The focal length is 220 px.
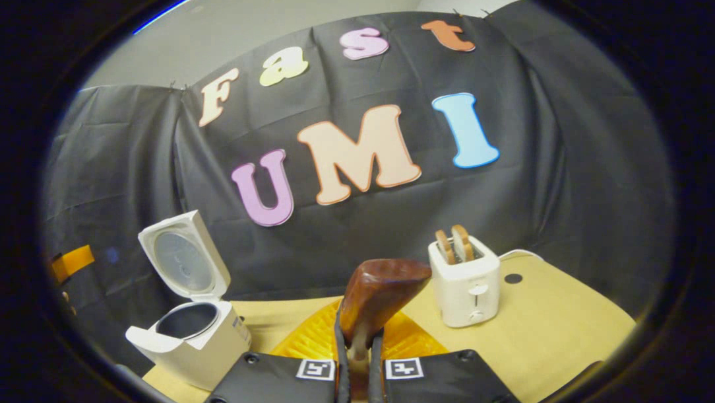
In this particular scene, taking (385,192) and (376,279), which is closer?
(376,279)

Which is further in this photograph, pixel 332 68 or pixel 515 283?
pixel 332 68

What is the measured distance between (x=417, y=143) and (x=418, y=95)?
204mm

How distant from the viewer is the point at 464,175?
59.2 centimetres

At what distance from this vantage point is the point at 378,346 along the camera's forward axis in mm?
75

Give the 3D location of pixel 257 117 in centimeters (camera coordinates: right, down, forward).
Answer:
(-39.2, -38.1, 70.6)

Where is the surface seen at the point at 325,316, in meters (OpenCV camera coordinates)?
(-0.018, 0.073, 0.102)

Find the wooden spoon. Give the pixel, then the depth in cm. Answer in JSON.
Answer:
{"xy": [376, 294], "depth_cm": 7.0}

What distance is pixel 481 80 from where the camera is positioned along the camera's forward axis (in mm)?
562

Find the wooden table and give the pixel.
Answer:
[563, 328]

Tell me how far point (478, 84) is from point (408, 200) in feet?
1.857

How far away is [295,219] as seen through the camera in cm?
70.9

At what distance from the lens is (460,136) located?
58.8cm

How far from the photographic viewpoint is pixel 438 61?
599 mm

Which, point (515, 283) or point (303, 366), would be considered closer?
point (303, 366)

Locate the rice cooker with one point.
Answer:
[190, 342]

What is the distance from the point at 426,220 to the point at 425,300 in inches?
11.06

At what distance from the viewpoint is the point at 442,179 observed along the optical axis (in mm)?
612

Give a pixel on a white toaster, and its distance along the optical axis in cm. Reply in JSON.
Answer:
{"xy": [468, 285], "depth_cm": 30.1}

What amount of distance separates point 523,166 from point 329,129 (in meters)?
0.656

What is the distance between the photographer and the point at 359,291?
0.072 m
